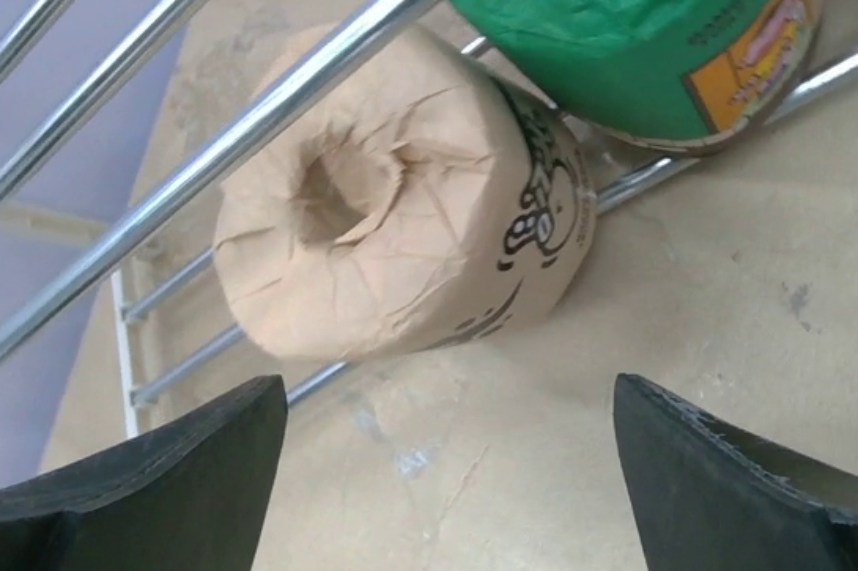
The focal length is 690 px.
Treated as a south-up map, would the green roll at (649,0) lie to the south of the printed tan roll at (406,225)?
Yes
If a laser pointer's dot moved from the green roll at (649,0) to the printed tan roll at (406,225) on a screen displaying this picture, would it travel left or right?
Left
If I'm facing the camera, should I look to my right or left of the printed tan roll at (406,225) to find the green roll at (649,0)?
Left
